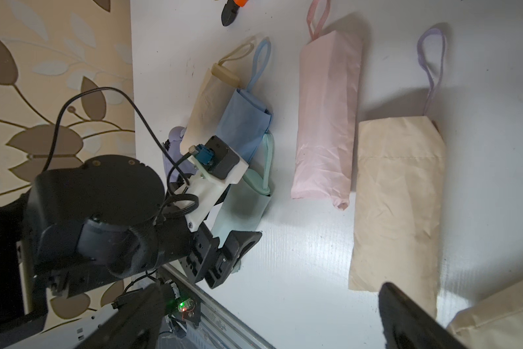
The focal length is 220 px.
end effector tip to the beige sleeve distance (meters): 0.16
